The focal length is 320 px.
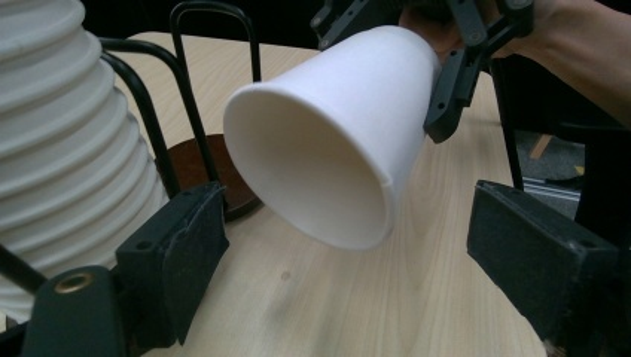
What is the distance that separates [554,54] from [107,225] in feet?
0.94

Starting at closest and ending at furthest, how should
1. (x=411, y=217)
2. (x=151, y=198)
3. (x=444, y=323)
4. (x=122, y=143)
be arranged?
(x=122, y=143) < (x=151, y=198) < (x=444, y=323) < (x=411, y=217)

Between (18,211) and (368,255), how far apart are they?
18.3 cm

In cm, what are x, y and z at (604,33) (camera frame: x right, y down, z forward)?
(18.6, -9.4, 20.7)

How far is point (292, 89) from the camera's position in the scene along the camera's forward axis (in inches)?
4.17

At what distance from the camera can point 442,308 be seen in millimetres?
194

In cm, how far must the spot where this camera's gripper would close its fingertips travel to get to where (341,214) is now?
4.7

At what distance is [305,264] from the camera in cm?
21.6

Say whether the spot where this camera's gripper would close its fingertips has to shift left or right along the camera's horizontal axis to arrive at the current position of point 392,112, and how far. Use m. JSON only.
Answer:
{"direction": "right", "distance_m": 0.019}

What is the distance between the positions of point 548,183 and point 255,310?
4.782 ft

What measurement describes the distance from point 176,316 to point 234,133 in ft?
0.30

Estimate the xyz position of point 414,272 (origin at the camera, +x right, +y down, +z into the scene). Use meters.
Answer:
(0.065, 0.062, 0.213)

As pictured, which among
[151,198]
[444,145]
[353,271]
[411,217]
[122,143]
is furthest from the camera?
[444,145]

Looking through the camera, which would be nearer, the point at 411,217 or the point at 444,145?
the point at 411,217

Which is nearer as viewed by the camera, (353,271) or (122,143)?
(122,143)

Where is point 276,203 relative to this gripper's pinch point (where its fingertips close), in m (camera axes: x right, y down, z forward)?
(-0.030, 0.005, 0.056)

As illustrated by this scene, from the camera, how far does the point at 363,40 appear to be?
147 millimetres

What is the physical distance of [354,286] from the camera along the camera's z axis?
204 millimetres

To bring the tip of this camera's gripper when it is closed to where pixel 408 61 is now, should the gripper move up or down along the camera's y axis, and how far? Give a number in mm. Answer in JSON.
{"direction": "up", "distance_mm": 59}

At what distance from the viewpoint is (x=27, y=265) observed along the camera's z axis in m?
0.11

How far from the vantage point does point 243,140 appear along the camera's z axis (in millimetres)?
151

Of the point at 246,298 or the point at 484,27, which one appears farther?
the point at 246,298

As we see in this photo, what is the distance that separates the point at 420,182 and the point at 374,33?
0.526ft

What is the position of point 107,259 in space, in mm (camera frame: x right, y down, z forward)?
(-90, 35, 139)

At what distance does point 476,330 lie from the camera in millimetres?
184

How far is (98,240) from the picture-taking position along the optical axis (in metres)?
0.13

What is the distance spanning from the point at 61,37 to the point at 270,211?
171 mm
